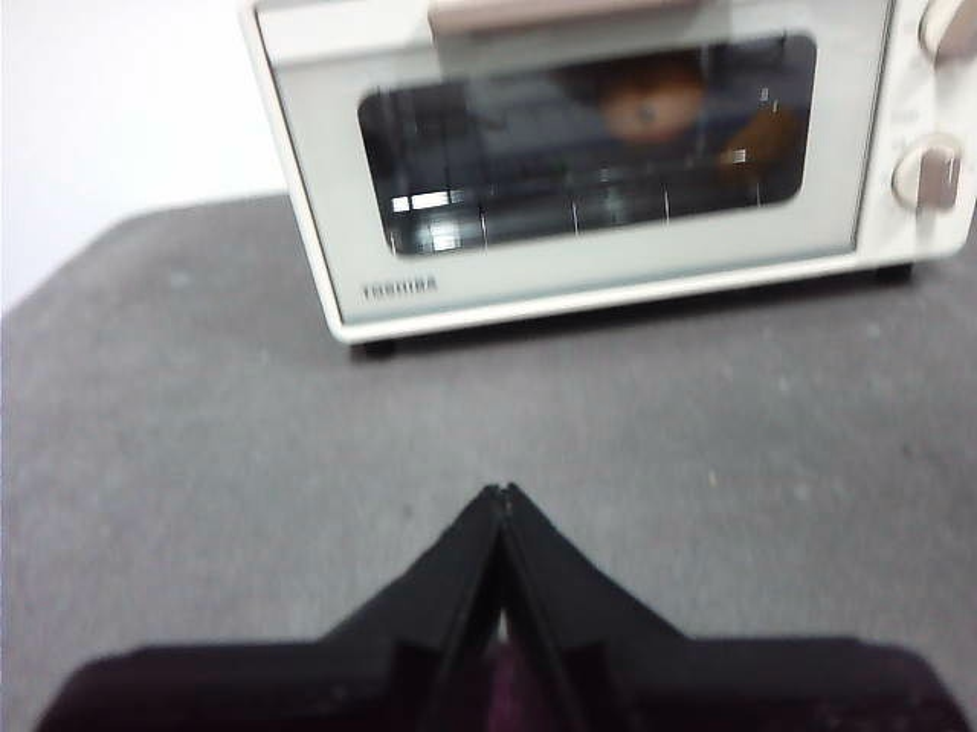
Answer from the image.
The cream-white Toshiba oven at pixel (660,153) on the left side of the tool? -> No.
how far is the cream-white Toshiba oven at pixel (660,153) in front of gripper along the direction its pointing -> 0.267 meters.
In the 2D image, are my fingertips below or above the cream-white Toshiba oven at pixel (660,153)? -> Below.
